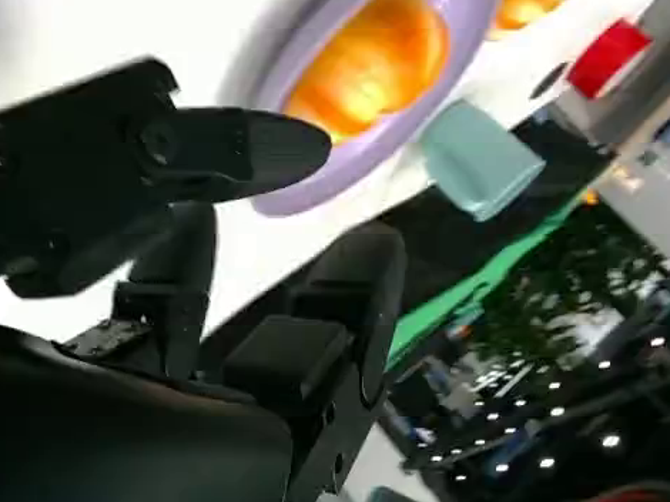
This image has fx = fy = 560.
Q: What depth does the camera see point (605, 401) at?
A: 4261 mm
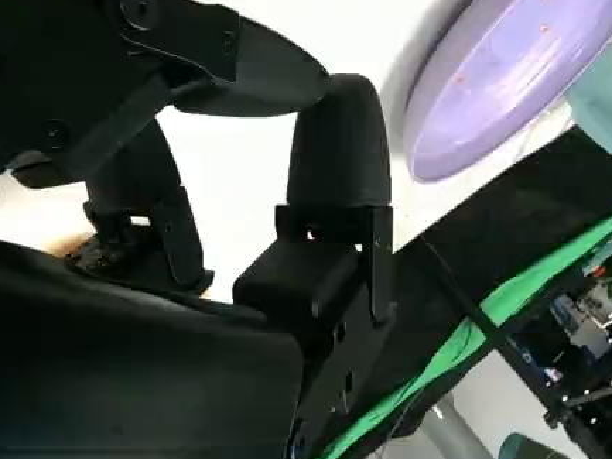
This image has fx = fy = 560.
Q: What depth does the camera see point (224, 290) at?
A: 373 mm
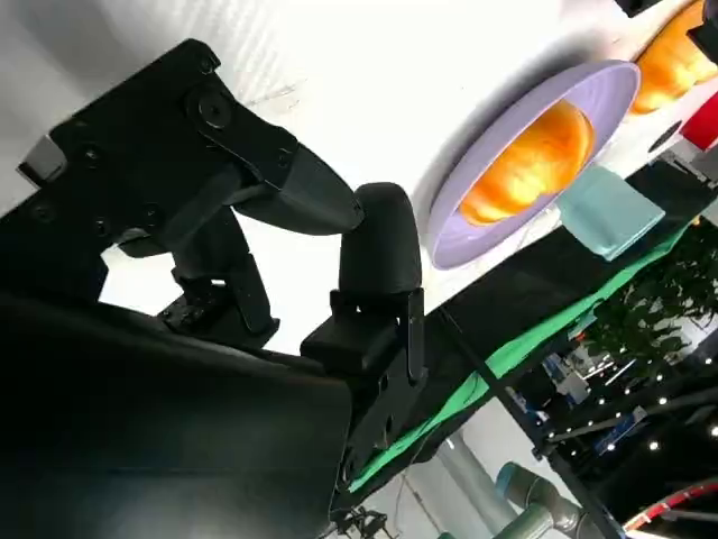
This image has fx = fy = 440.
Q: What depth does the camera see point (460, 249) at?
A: 398 mm
